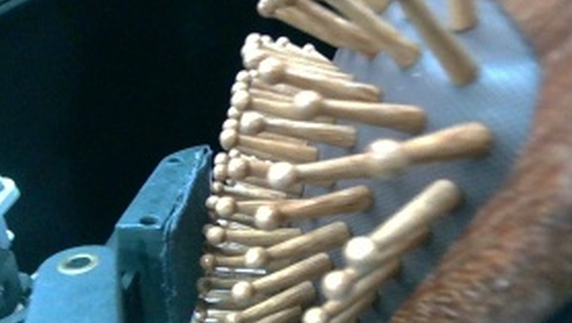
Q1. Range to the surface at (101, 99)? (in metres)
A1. 1.198m.

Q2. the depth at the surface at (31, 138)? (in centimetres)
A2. 112.4cm.

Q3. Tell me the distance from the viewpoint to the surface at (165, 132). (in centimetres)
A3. 131.2cm.

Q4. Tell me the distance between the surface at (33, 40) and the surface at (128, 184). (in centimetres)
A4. 44.6cm.

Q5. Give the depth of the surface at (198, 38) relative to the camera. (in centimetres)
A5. 132.7cm.

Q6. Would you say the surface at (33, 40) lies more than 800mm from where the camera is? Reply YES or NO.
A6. YES.

